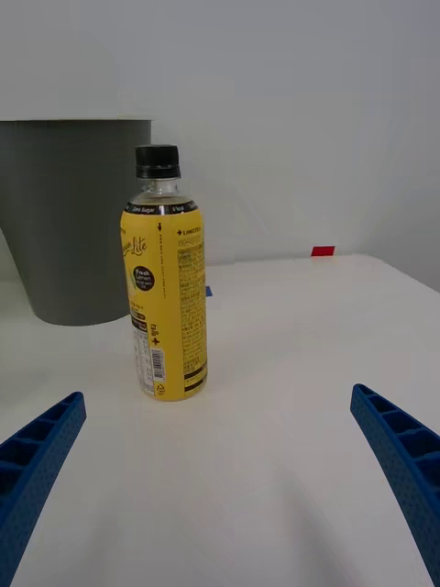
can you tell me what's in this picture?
a yellow-labelled bottle with a black cap stands on a white table near a gray bin, with two blue gripper fingers at the sides of the view.

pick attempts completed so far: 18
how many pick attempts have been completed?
18 attempts

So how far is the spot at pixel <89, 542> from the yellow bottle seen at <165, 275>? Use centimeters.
17.1cm

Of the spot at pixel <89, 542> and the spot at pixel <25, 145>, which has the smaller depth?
the spot at pixel <89, 542>

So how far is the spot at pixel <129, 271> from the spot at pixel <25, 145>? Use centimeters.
17.3cm

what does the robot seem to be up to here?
probably reaching to grab a bottle

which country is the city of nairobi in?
nairobi is in kenya.

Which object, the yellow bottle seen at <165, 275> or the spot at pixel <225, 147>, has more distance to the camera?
the spot at pixel <225, 147>

